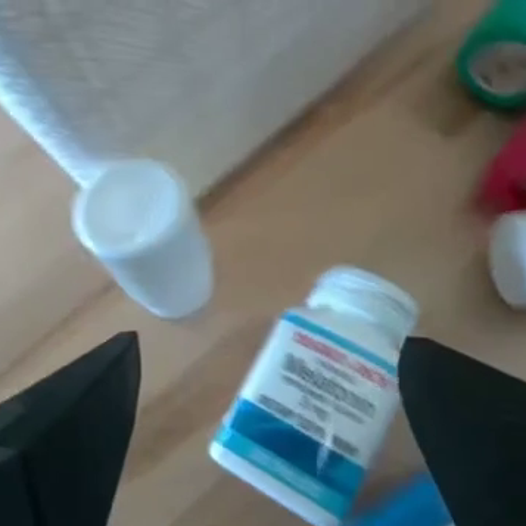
After mirroring the image left-to-right, which would appear higher, the blue-labelled pill bottle located at column 318, row 391 or the small white bottle located at column 142, row 236?
A. the blue-labelled pill bottle
B. the small white bottle
B.
If a card slides sideways across the lens and the blue-labelled pill bottle located at column 318, row 391 is still visible after the small white bottle located at column 142, row 236 is hidden, which side did the card come from, left or right?
A. left
B. right
A.
In the camera's view, should the gripper head left or right to get from the small white bottle located at column 142, row 236 to the blue-labelled pill bottle located at column 318, row 391?
A. right
B. left
A.
